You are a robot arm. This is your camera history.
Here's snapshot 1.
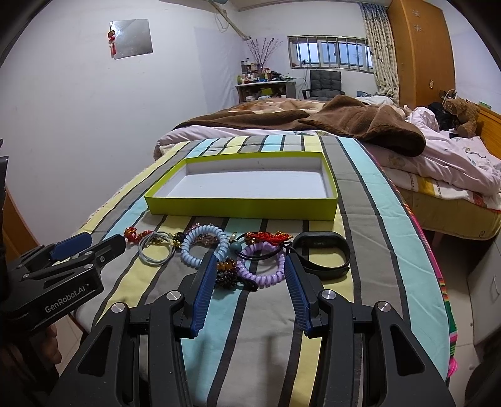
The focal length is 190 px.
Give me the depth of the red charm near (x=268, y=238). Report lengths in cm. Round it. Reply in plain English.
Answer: The depth of the red charm near (x=268, y=238) is 19cm.
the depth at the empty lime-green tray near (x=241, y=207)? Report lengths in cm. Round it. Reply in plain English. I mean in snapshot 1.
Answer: The distance from the camera to the empty lime-green tray near (x=241, y=207) is 24cm.
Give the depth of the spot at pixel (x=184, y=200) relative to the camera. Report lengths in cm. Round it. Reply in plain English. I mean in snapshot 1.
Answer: The camera's distance to the spot at pixel (x=184, y=200) comes out to 26cm.
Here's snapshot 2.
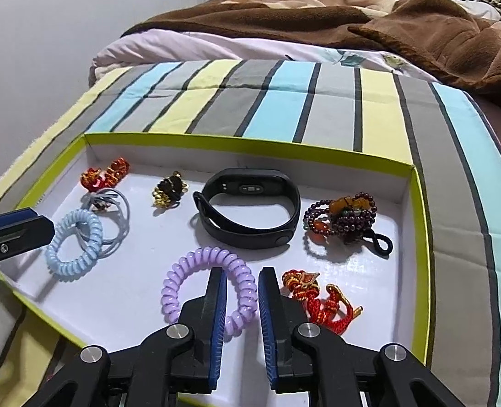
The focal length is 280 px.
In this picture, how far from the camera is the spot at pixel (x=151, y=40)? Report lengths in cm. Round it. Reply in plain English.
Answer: Measured from the camera, the spot at pixel (x=151, y=40) is 57cm away.
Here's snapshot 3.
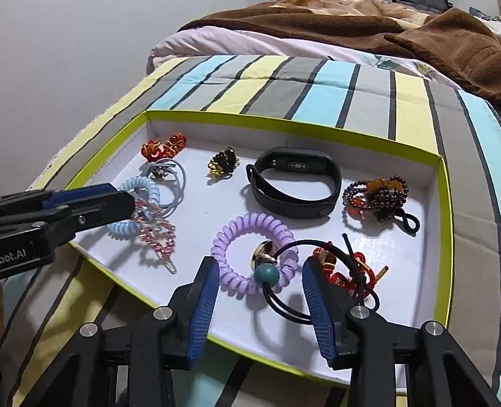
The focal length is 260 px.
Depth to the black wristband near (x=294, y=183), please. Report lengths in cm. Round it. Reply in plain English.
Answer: Measured from the camera, the black wristband near (x=294, y=183) is 19cm away.
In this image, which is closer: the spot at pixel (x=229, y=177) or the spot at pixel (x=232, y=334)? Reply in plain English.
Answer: Of the spot at pixel (x=229, y=177) and the spot at pixel (x=232, y=334), the camera is closer to the spot at pixel (x=232, y=334).
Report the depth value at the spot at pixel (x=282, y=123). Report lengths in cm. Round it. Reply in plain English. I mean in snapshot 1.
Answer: In camera coordinates, the spot at pixel (x=282, y=123) has a depth of 83cm.
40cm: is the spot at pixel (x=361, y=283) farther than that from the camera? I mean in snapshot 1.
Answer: no
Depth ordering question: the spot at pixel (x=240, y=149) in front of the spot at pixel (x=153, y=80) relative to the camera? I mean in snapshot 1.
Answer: yes
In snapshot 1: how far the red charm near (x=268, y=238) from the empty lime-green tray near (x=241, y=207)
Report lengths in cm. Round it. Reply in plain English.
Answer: The straight-line distance between the red charm near (x=268, y=238) and the empty lime-green tray near (x=241, y=207) is 7cm.
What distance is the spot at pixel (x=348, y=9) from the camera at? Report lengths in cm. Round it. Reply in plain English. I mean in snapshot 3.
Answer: The spot at pixel (x=348, y=9) is at a depth of 70cm.
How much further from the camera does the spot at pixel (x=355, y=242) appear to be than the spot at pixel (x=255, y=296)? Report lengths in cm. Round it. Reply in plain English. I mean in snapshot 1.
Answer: The spot at pixel (x=355, y=242) is farther from the camera than the spot at pixel (x=255, y=296) by 3cm.
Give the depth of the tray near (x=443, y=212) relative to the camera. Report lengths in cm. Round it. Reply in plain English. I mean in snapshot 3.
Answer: The tray near (x=443, y=212) sits 12cm from the camera.
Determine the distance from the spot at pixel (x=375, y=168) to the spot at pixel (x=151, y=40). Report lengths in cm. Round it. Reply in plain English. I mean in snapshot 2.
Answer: The estimated distance from the spot at pixel (x=151, y=40) to the spot at pixel (x=375, y=168) is 64cm.
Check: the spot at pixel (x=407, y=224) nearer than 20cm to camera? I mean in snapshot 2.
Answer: yes
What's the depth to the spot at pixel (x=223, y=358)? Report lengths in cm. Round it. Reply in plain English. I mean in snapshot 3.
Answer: Relative to the camera, the spot at pixel (x=223, y=358) sits at a depth of 12cm.
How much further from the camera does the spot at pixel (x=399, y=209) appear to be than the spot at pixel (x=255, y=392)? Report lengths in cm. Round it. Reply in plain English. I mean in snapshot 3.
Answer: Relative to the spot at pixel (x=255, y=392), the spot at pixel (x=399, y=209) is further back by 4cm.
